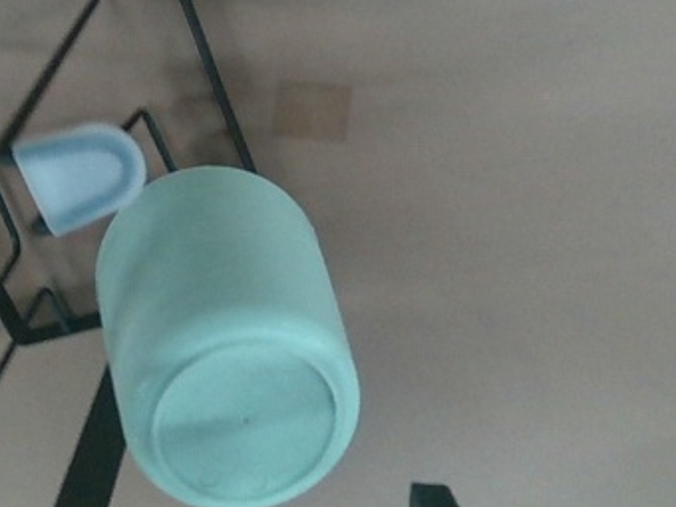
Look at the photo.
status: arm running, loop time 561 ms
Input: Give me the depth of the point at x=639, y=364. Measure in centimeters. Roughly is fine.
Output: Estimated at 37cm.
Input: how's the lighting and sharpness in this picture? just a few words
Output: dim, soft and a bit grainy
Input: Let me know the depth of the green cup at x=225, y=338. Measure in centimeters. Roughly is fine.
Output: 18cm.
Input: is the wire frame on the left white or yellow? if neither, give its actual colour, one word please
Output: black
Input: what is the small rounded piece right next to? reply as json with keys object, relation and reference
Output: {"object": "small rounded piece", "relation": "next to", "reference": "large cup"}
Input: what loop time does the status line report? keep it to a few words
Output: 561 ms
